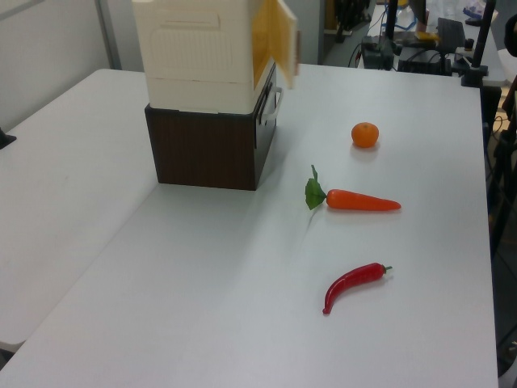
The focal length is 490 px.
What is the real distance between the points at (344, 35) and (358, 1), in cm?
8.9
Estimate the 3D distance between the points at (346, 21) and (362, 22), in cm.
5.5
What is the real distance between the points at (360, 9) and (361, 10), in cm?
0.3
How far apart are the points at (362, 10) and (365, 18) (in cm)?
2.2
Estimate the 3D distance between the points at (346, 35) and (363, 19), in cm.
7.8
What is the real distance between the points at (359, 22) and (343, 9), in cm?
6.1
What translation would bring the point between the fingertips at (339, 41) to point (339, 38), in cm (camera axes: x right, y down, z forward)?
-0.3, -0.3, -1.6
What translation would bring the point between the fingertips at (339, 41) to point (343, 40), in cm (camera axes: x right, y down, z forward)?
0.8, 0.0, -1.4
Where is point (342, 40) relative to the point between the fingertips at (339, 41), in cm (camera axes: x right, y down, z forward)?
0.5, 0.1, -1.7
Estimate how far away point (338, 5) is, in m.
1.205
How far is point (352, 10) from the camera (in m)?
1.159
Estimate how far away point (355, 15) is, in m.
1.165
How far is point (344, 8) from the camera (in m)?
1.180
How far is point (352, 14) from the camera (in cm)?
116.7
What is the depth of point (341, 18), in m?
1.201
